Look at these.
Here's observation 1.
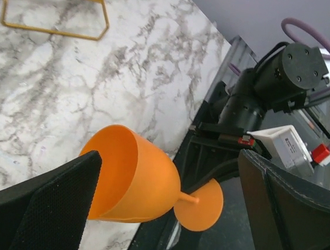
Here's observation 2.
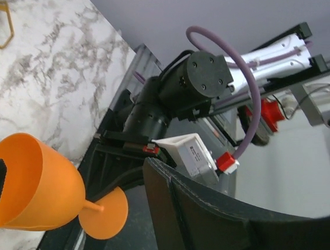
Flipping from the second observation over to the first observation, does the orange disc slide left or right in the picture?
right
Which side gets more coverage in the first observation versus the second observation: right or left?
left
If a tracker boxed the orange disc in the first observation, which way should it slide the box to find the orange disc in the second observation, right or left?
left
